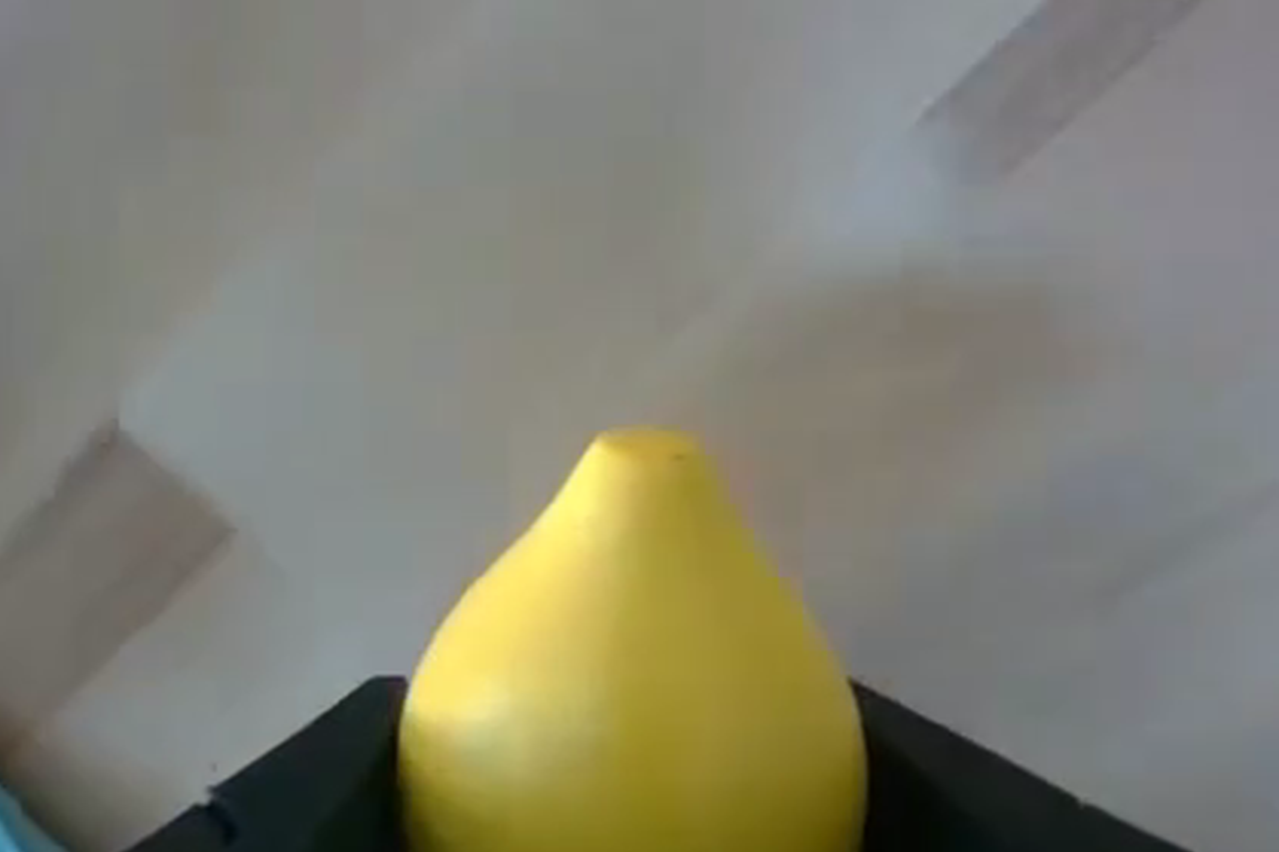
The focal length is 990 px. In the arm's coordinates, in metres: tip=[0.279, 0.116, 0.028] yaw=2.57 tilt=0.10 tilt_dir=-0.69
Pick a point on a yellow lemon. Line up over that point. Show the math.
Yellow lemon: pixel (633, 740)
Where the gripper would land: (609, 724)
Gap right in the picture ≈ 0.002 m
Gap up in the picture ≈ 0.015 m
Picture right, in the arm's axes = (cos(yaw), sin(yaw)) = (cos(2.57), sin(2.57)) = (-0.841, 0.541)
Picture up, in the arm's axes = (-sin(yaw), cos(yaw)) = (-0.541, -0.841)
Move = gap right × picture right + gap up × picture up = 0.002 × (-0.841, 0.541) + 0.015 × (-0.541, -0.841) = (-0.010, -0.012) m
Target = tip + move = (0.279, 0.116) + (-0.010, -0.012) = (0.269, 0.104) m
Distance to move = √((-0.010)² + (-0.012)²) = 0.016 m
Lined up already (within 0.02 m)? 0.016 < 0.02, so yes
